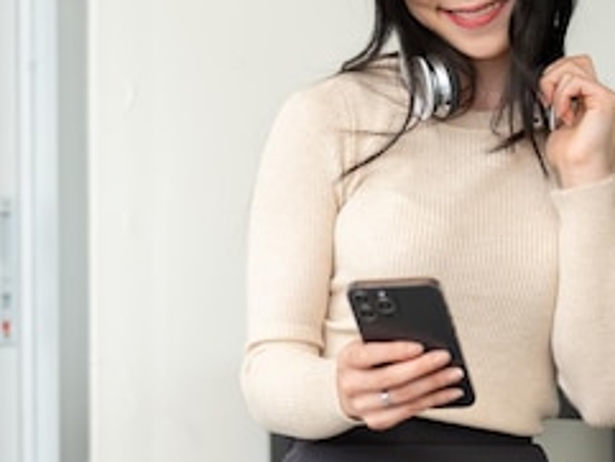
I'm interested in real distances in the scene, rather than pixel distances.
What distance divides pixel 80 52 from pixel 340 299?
82 cm

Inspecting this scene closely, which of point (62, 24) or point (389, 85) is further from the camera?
point (62, 24)

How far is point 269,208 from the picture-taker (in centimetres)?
201

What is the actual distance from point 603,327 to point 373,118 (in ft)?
1.02

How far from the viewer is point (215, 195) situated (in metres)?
2.74

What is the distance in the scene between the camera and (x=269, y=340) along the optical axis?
1.95 meters

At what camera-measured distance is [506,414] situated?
1970 millimetres

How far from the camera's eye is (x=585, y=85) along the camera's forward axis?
1951mm

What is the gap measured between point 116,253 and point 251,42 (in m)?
0.34

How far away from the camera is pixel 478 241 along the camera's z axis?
2.00m

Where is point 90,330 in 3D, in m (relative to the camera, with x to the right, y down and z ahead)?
(-0.28, 0.13, 2.68)

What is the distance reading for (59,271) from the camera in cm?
266

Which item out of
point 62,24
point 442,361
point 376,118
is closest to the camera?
point 442,361

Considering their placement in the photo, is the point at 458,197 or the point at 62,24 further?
the point at 62,24

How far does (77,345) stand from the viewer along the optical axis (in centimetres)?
267

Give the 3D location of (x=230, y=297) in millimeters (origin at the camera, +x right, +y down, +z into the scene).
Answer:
(-102, 89, 2755)

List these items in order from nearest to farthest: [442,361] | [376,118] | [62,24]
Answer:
[442,361] < [376,118] < [62,24]

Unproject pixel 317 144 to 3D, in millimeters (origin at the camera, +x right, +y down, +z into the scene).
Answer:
(10, -84, 2020)

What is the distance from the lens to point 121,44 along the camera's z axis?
269cm

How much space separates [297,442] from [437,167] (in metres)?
0.30

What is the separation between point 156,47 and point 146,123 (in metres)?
0.10

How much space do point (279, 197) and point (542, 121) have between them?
0.89 feet

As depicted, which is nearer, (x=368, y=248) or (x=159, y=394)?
(x=368, y=248)
